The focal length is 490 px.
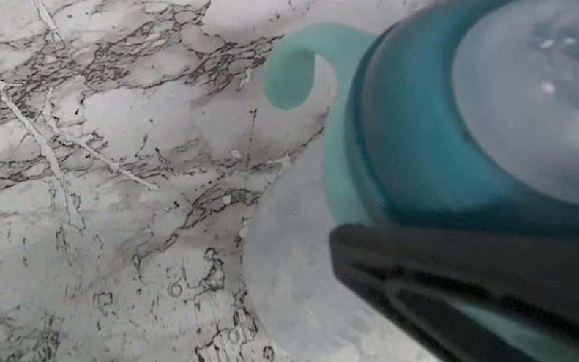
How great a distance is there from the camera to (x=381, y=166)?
0.345 feet

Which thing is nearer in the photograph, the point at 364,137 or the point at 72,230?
the point at 364,137

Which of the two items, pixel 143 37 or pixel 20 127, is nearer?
pixel 20 127

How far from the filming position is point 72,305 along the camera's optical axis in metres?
0.197

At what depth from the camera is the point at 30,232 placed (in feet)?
0.658

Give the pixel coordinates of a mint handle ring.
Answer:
[295,63]

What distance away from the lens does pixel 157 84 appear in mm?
241

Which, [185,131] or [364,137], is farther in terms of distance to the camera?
[185,131]

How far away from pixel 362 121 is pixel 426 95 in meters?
0.014

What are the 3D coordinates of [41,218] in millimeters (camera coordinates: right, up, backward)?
(-110, -17, -204)

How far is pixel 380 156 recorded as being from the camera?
10.5cm

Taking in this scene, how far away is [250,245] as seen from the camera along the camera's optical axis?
215 mm

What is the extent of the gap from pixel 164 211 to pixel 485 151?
15.5 centimetres

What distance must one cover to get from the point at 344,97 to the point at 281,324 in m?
0.106

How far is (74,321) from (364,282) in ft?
0.460

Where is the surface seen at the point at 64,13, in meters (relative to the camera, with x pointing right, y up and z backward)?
(-0.120, 0.085, -0.240)

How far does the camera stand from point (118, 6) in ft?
0.822

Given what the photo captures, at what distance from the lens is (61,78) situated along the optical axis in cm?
22.8

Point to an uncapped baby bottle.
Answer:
[304,290]
